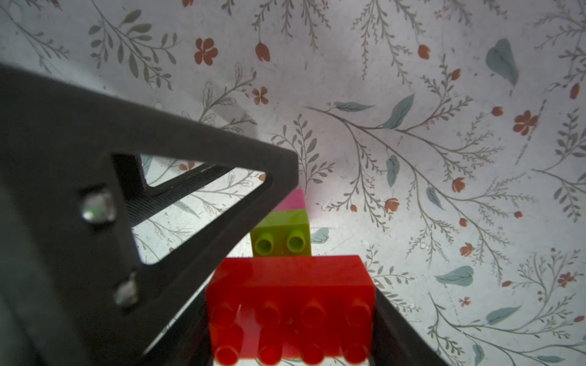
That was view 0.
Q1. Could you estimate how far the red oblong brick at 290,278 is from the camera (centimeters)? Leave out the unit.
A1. 7.4

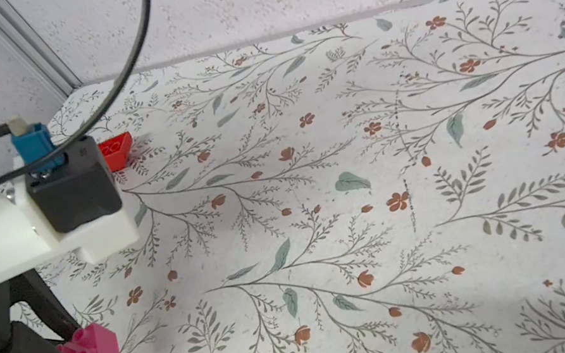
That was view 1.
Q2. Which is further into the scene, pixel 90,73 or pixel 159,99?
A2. pixel 90,73

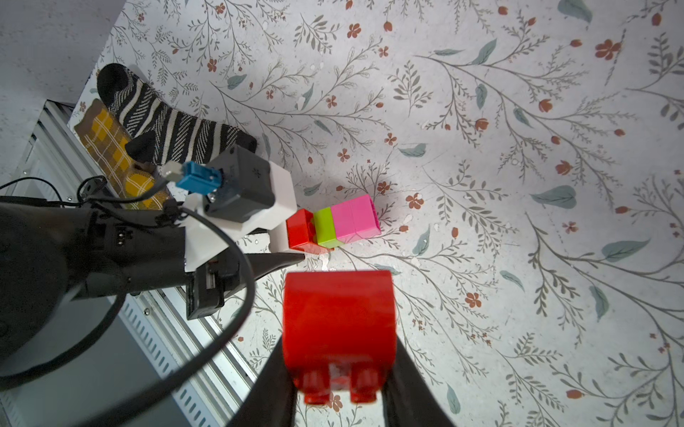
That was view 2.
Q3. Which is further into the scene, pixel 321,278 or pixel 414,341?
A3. pixel 414,341

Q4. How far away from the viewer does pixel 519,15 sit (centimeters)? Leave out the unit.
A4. 23.0

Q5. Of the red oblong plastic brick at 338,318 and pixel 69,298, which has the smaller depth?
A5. red oblong plastic brick at 338,318

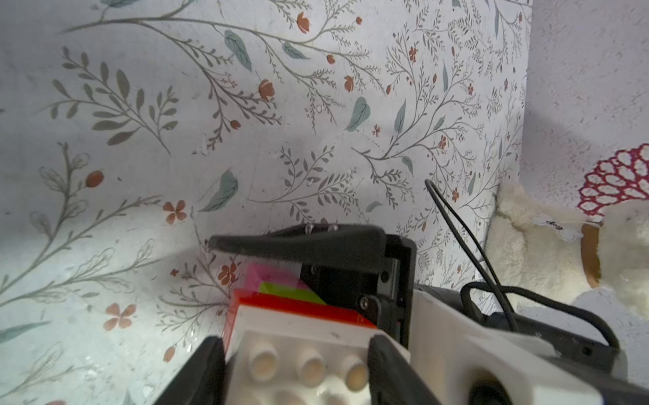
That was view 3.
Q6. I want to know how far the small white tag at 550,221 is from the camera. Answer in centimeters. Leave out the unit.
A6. 44.1

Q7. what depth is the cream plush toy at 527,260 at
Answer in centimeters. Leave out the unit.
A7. 44.4

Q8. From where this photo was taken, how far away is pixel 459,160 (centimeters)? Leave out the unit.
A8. 37.4

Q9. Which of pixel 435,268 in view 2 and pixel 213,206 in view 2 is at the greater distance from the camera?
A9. pixel 435,268 in view 2

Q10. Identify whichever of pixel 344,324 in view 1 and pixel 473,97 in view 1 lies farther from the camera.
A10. pixel 473,97 in view 1

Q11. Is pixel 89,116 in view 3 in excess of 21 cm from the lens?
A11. No

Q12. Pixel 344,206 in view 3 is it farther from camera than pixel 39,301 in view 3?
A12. Yes

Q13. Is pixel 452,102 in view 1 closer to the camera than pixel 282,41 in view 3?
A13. No

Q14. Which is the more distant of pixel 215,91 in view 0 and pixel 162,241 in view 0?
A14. pixel 162,241 in view 0

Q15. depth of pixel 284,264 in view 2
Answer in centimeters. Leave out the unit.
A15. 21.9

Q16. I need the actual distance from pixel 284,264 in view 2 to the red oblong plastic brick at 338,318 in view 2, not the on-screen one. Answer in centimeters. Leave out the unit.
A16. 16.0

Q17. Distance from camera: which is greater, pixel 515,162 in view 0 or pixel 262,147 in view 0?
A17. pixel 515,162 in view 0

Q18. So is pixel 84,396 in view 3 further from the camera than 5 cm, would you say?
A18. Yes

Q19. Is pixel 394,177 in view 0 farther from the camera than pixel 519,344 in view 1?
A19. No

